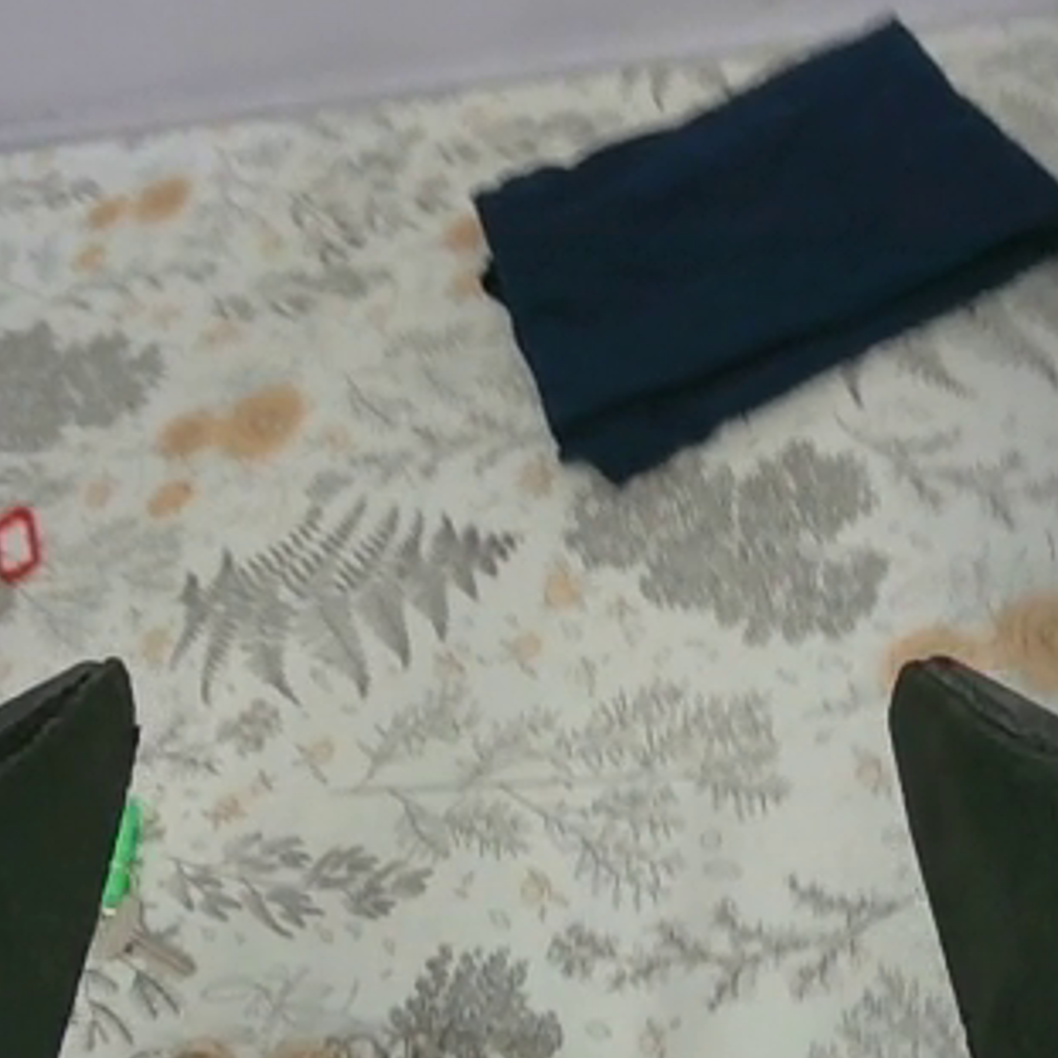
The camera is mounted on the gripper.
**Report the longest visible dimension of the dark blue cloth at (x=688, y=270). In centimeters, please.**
21.4 cm

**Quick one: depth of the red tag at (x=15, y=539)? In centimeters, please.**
63.9 cm

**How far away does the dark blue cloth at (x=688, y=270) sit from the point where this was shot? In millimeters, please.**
559 mm

